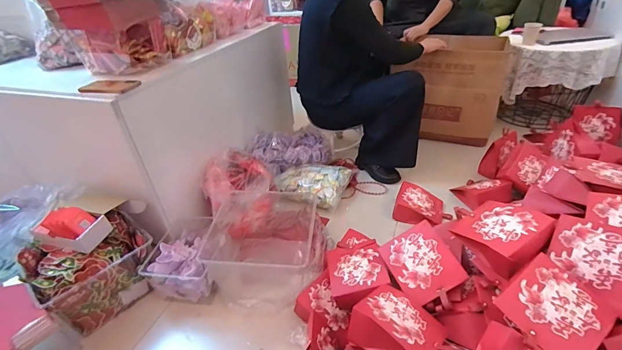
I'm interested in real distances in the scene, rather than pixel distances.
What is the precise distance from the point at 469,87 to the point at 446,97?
106 mm

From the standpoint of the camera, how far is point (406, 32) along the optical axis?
1757 mm

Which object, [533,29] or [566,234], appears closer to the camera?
[566,234]

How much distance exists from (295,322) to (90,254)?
603 millimetres

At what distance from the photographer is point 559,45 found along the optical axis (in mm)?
1502

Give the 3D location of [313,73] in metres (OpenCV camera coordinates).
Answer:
(0.011, -0.426, 1.377)

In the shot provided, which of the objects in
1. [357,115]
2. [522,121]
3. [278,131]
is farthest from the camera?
[522,121]

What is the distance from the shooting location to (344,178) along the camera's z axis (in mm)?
1364

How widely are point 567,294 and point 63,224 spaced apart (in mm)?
1217

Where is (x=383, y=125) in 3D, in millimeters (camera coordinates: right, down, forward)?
(299, -203, 1341)

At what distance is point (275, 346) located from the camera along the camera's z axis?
87.0cm

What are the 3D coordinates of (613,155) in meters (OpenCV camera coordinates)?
(1.107, -0.073, 1.195)

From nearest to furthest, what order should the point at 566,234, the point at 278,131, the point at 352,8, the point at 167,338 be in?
1. the point at 566,234
2. the point at 167,338
3. the point at 352,8
4. the point at 278,131

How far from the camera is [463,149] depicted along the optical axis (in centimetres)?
162.2

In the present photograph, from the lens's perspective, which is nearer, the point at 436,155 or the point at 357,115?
the point at 357,115

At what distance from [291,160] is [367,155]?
0.343 metres

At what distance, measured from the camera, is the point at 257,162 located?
1.217 meters

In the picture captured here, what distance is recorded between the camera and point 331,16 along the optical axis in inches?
46.73

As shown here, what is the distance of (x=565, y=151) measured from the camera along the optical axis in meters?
1.260

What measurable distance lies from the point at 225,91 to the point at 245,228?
496mm

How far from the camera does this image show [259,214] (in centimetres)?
118.2

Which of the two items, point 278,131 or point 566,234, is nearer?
point 566,234

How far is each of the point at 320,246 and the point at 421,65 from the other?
0.994 metres
